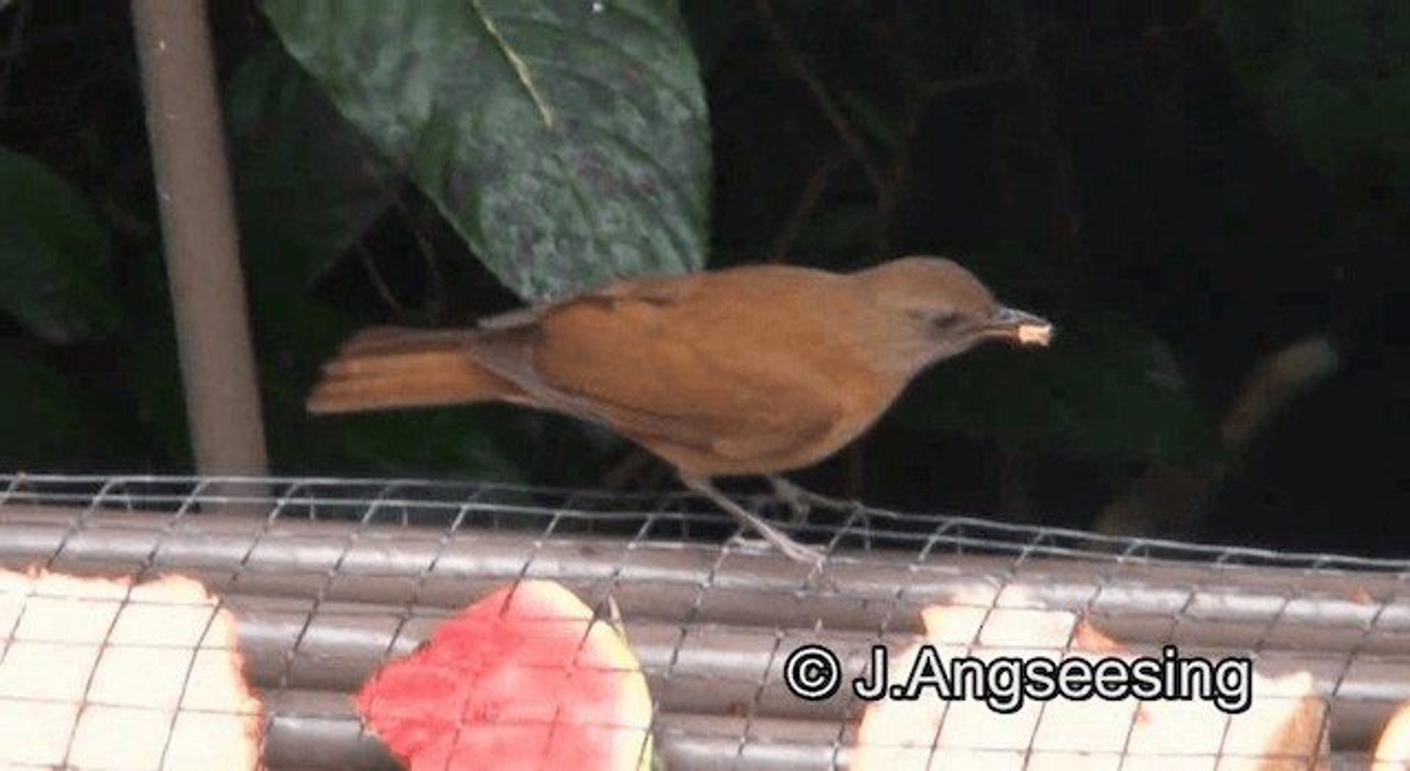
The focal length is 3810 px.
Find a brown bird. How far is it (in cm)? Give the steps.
Position in the image: (699, 364)
Opposite edges: (309, 397), (1043, 344)
Apparent span = √((1043 - 309)² + (397 - 344)²) = 736 px
True span ≈ 22.5 cm
Depth = focal length · true span / apparent span = 3810 · 22.5 / 736 = 116.5 cm
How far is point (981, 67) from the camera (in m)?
1.55
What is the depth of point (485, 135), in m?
1.14
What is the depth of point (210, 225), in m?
1.15
